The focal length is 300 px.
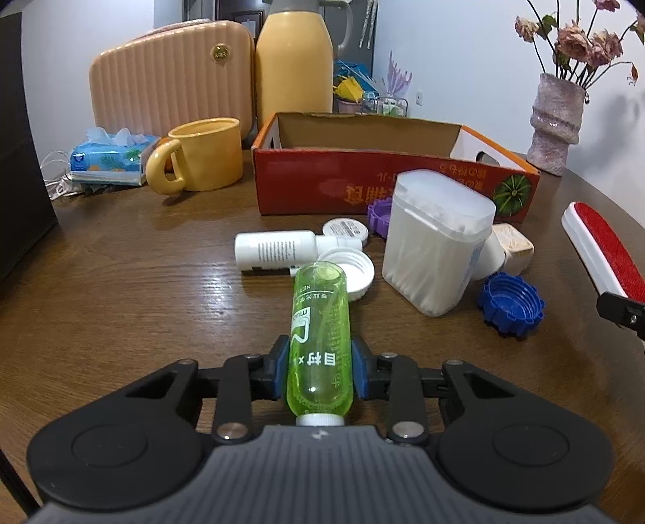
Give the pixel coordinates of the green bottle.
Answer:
(321, 343)

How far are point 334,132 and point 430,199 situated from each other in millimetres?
342

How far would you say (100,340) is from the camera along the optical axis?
0.169 metres

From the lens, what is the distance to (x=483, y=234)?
15.9 cm

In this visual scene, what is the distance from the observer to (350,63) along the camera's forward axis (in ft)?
7.255

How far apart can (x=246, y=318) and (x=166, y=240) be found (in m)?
0.137

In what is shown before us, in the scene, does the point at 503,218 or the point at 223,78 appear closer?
the point at 503,218

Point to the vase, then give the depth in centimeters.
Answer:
[558,121], 45.1 centimeters

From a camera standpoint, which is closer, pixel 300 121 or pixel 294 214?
pixel 294 214

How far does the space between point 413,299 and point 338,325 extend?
0.280 feet

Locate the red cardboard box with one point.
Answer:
(387, 184)

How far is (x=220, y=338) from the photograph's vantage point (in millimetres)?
181

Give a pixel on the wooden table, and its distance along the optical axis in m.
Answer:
(121, 282), 0.217 m

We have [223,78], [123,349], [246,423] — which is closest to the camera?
[246,423]

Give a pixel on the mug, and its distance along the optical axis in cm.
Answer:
(202,155), 31.8 cm

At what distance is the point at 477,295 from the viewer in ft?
0.704

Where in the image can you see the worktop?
(141,290)

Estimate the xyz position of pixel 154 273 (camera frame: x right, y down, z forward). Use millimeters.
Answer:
(-141, 3, 228)

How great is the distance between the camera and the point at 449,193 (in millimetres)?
169

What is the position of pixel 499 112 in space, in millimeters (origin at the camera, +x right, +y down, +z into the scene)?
(721, -636, 944)

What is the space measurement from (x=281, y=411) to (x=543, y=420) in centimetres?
12.5

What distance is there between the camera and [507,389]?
0.073m

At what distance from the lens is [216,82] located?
1.298ft
